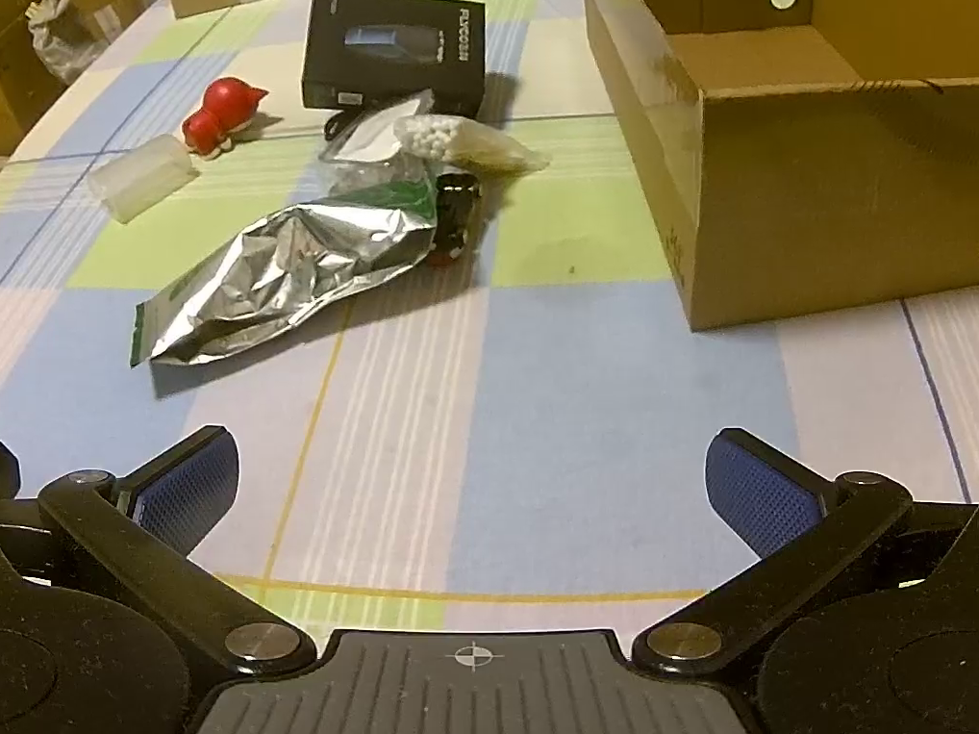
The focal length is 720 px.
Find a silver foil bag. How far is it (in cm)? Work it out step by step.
Position in the image: (316, 253)
Endpoints: (257, 222), (306, 320)
Span in pixels = √((306 - 257)² + (320 - 222)²) = 110 px
True span ≈ 5.8 cm
Depth = focal length · true span / span in pixels = 720 · 5.8 / 110 = 38.0 cm
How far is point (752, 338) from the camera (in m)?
0.332
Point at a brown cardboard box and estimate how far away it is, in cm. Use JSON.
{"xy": [866, 140], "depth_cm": 26.8}
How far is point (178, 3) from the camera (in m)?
0.767
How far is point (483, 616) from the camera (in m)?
0.250
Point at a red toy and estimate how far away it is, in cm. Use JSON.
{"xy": [231, 101], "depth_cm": 53.0}
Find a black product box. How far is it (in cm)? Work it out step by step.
Position in the image: (380, 49)
Endpoints: (307, 47), (483, 57)
Span in pixels = √((483 - 307)² + (57 - 47)²) = 176 px
True span ≈ 12.3 cm
Depth = focal length · true span / span in pixels = 720 · 12.3 / 176 = 50.3 cm
